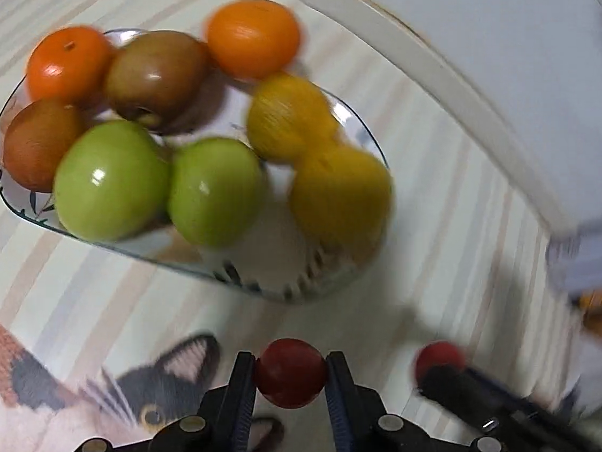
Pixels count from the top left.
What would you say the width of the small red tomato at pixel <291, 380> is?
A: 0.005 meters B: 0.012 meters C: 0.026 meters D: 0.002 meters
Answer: C
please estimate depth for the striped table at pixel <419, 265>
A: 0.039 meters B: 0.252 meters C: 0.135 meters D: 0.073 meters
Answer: B
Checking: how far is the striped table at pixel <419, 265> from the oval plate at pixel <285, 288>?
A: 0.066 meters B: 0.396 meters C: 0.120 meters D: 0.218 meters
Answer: C
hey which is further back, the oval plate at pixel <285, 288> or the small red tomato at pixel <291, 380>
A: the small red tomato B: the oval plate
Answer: B
